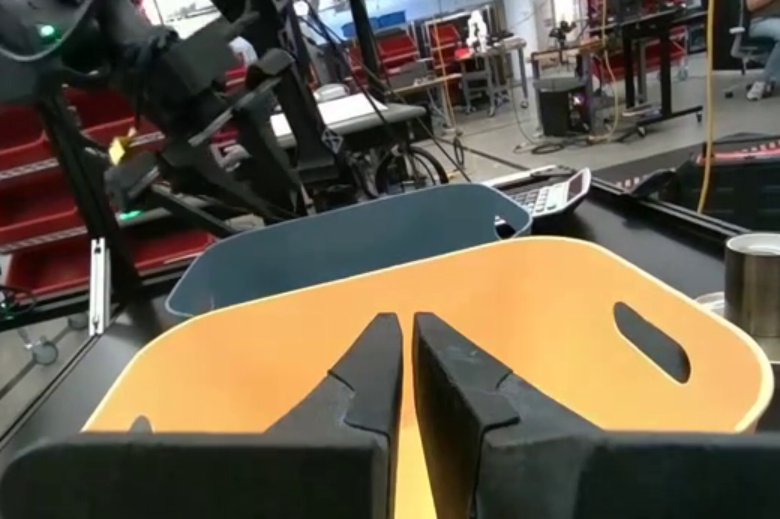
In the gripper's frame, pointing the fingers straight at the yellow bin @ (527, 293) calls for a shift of 101 millimeters right and 79 millimeters down.
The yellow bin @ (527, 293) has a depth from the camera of 312 millimeters.
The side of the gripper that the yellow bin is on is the right.
